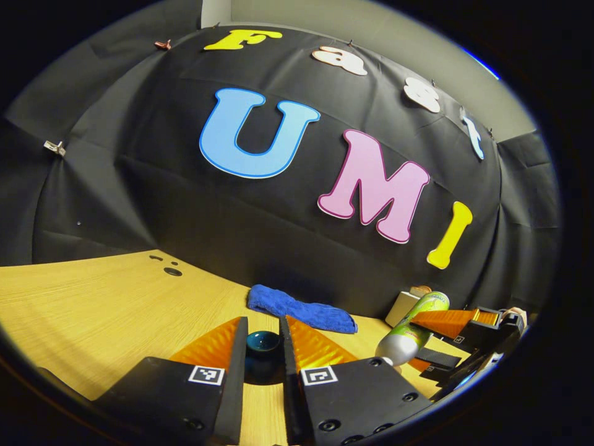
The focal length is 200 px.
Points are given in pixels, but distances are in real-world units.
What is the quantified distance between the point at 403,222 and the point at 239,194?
1.917 feet

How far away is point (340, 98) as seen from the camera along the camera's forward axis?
0.63m

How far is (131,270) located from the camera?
37.0 centimetres

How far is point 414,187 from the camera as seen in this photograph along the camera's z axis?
0.67 meters

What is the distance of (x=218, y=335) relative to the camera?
0.10 meters

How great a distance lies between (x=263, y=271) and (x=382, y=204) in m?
0.49

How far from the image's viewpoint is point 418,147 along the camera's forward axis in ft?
2.21

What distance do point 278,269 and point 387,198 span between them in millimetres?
470

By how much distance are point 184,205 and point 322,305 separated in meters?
0.64

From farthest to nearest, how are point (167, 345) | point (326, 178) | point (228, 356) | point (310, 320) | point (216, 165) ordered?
point (326, 178), point (216, 165), point (310, 320), point (167, 345), point (228, 356)

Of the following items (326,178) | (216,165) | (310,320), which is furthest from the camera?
(326,178)

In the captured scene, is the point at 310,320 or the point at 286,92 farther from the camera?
the point at 286,92

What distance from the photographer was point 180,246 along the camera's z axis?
62.9cm

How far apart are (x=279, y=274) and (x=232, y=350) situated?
58.6cm

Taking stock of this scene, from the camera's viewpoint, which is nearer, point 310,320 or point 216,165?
point 310,320

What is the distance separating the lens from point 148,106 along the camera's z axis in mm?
480

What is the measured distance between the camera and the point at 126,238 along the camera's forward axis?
0.55 metres

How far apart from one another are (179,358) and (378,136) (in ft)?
2.73

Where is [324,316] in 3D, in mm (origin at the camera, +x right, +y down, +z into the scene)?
(98, 338, 576)

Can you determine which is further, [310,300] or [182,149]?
[310,300]

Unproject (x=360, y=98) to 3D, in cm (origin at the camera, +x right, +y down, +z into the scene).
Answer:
(28.6, -58.0, 64.3)

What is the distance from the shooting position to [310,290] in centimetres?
67.2

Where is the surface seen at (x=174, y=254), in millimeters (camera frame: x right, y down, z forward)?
(-452, 134, 636)
